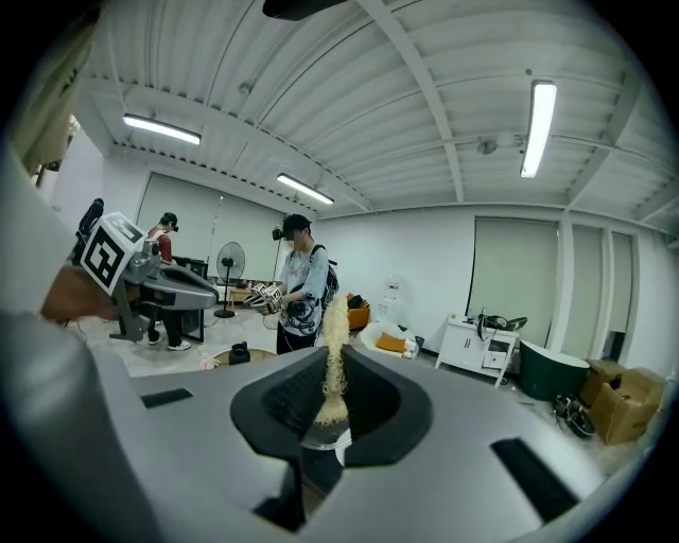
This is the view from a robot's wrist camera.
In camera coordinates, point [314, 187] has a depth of 3.18 m.
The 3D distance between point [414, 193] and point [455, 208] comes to 0.83 m.
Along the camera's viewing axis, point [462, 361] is 1.76 m out.
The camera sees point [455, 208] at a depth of 2.47 m.
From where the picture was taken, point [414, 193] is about 2.76 m away.
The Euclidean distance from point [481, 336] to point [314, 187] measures 3.93 m.
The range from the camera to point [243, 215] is 3.60 m.
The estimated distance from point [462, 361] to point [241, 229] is 5.18 m.
